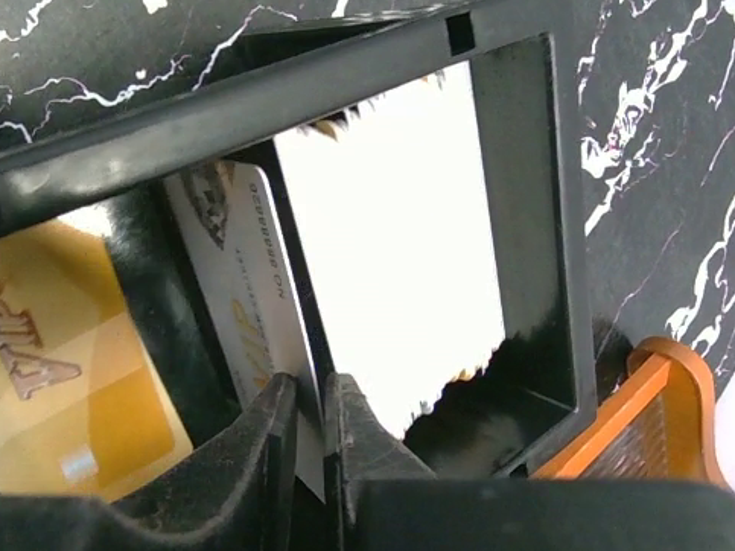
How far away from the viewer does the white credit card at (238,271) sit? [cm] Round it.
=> 16cm
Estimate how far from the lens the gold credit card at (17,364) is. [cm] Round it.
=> 14cm
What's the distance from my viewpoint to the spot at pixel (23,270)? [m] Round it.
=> 0.14m
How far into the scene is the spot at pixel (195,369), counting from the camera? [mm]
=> 190mm
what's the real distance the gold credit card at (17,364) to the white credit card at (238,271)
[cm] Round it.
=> 5cm
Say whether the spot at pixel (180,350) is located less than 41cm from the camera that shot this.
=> yes
